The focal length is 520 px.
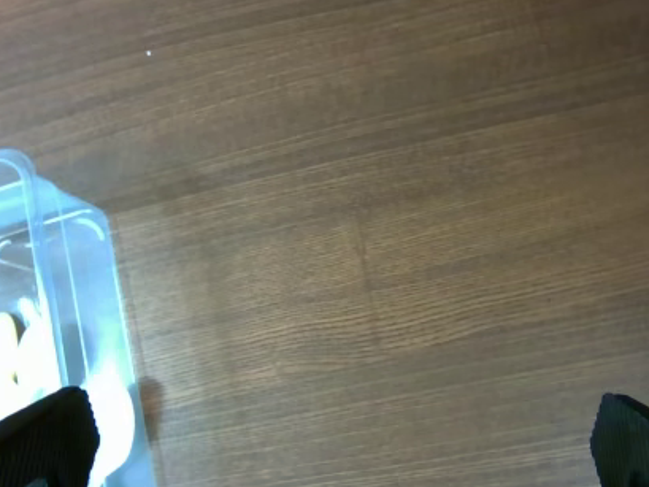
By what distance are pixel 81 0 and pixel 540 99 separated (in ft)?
1.268

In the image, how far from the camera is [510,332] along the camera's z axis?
1.123 ft

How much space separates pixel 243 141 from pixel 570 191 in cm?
24.1

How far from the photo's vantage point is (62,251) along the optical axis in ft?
1.313

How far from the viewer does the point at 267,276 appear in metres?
0.374

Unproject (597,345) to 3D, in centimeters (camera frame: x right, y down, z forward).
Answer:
(18.0, 6.7, 33.3)

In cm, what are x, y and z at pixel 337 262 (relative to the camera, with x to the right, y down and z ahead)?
(0.9, 1.3, 36.8)

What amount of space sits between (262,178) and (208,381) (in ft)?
0.496

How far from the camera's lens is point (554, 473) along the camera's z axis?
0.324 metres

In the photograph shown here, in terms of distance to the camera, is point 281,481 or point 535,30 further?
point 535,30

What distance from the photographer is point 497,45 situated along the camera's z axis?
37.7 centimetres

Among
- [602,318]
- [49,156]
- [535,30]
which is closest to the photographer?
[602,318]

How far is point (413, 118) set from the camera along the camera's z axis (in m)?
0.377

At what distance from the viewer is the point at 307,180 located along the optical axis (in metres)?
0.382

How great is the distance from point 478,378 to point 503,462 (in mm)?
54

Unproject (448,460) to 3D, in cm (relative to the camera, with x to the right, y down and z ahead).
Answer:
(8.1, 14.1, 33.5)

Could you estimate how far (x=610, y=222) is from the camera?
1.128 ft

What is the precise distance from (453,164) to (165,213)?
217 mm

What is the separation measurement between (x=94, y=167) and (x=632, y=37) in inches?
16.55

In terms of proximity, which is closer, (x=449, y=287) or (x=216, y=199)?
(x=449, y=287)

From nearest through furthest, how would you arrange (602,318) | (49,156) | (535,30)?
1. (602,318)
2. (535,30)
3. (49,156)

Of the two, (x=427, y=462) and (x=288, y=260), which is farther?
(x=288, y=260)

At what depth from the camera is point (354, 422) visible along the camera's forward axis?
1.142ft
